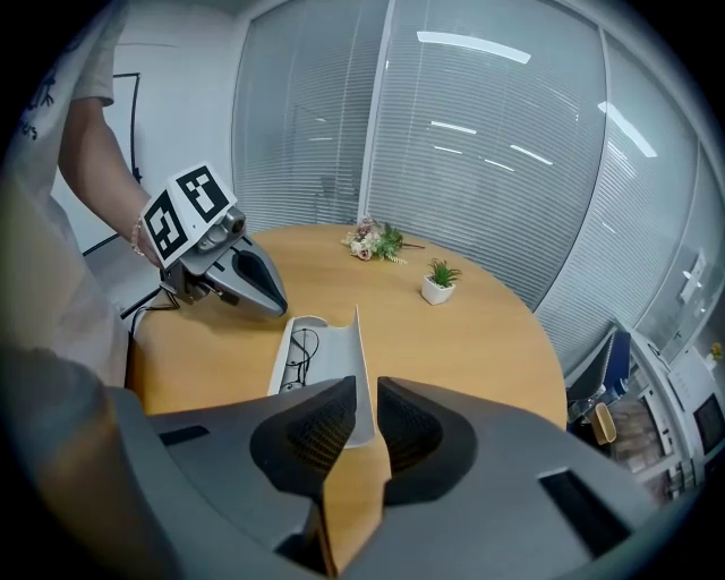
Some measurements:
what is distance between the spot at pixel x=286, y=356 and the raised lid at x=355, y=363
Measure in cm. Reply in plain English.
My estimate is 8.6 cm.
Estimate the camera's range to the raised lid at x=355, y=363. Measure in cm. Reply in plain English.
Around 20.8 cm.
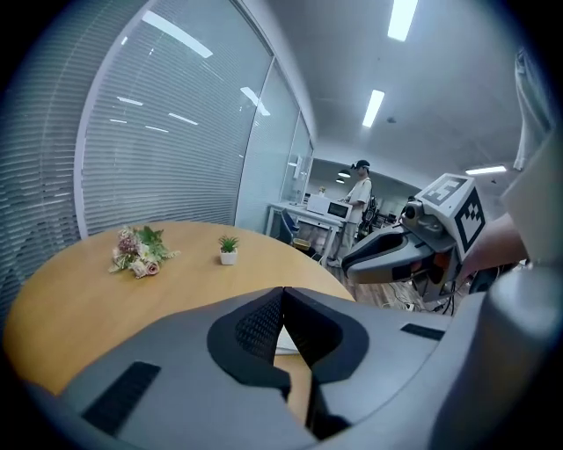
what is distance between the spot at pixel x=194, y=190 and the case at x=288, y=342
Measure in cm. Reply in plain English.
My estimate is 94.2 cm.
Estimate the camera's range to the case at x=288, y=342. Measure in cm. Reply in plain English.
Around 20.8 cm.
